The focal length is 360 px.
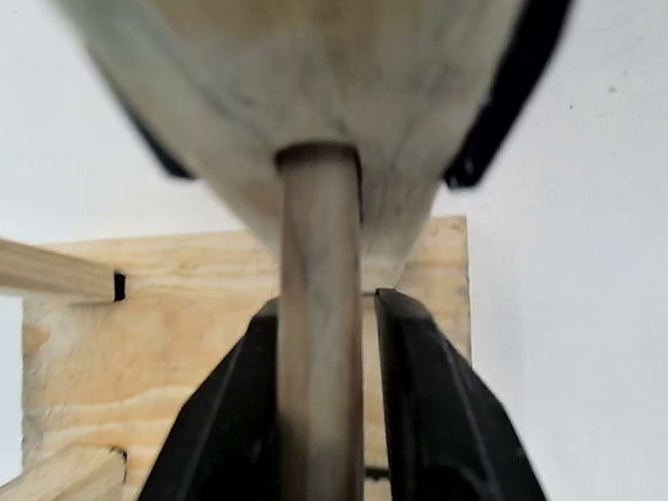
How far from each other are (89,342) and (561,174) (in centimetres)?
24.8

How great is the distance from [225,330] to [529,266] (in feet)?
0.477

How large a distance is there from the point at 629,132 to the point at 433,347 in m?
0.170

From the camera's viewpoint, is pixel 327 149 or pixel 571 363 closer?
pixel 327 149

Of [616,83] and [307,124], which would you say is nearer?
[307,124]

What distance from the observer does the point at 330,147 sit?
60 mm

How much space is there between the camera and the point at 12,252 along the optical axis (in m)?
0.144

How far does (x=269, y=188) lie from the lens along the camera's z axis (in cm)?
7.1

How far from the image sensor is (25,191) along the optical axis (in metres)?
0.226

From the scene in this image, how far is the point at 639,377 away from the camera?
15.9 centimetres

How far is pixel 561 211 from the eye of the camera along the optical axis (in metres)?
0.170

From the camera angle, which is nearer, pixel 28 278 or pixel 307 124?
pixel 307 124

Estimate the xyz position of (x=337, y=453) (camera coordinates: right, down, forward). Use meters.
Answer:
(0.001, 0.032, 0.056)

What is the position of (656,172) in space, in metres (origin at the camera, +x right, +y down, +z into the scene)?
(0.145, -0.035, 0.165)

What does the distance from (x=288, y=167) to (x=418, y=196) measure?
31mm

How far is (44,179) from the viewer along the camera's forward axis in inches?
8.81

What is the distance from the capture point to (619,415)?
159mm

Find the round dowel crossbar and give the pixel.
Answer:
(319, 222)
